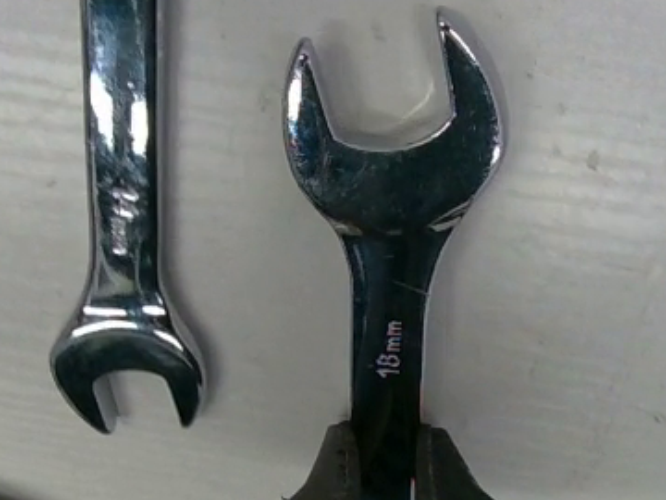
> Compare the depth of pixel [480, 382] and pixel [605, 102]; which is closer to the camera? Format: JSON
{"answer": "pixel [605, 102]"}
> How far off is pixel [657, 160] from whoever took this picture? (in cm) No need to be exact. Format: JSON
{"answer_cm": 12}
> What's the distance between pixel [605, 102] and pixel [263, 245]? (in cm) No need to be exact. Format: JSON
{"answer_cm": 6}
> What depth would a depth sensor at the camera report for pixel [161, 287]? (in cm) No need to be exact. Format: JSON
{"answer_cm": 14}
